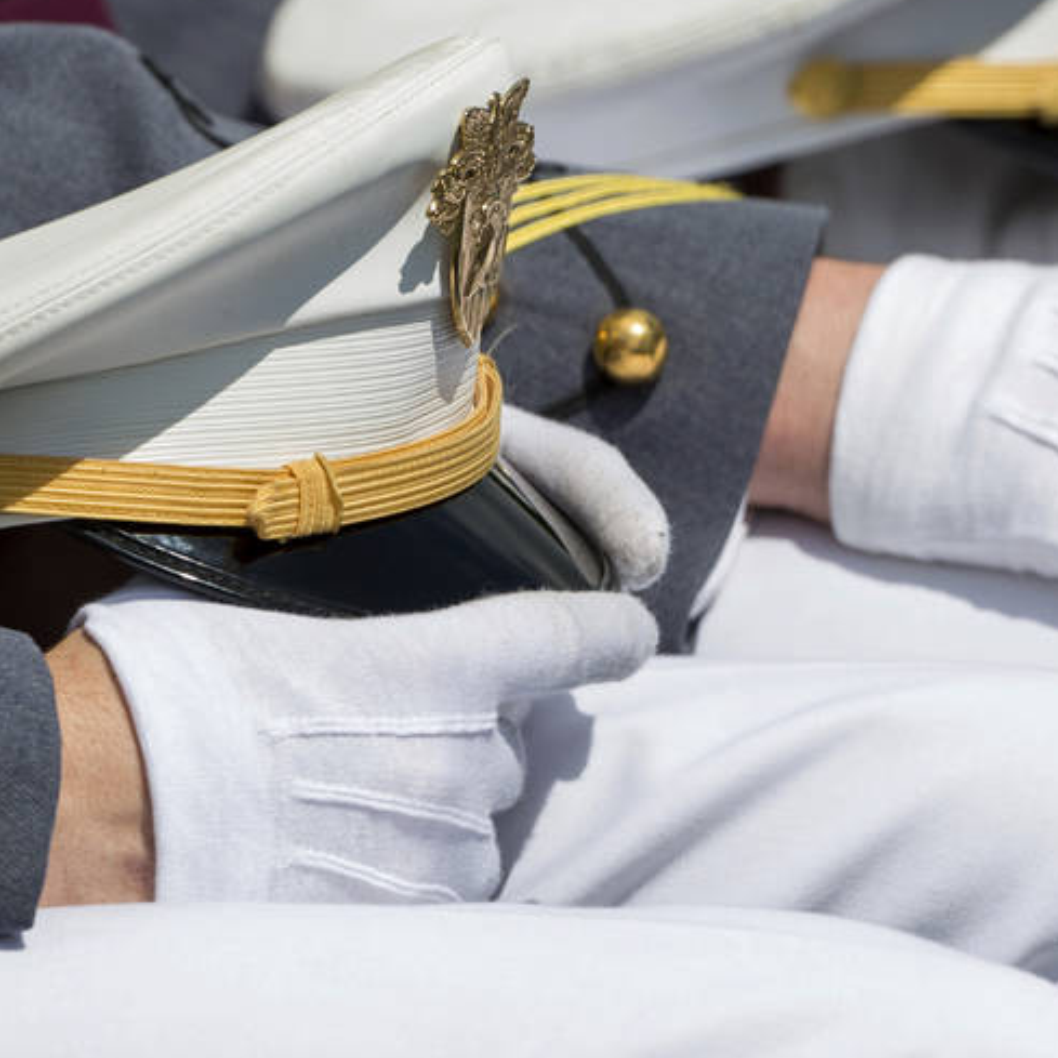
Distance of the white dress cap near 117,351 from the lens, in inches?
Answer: 41 inches
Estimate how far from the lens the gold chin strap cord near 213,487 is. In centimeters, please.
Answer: 107 centimeters
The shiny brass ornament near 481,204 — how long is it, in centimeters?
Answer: 6 centimeters
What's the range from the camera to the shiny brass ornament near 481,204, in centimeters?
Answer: 108 centimeters
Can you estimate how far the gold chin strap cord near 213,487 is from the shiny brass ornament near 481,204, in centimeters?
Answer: 10 centimeters
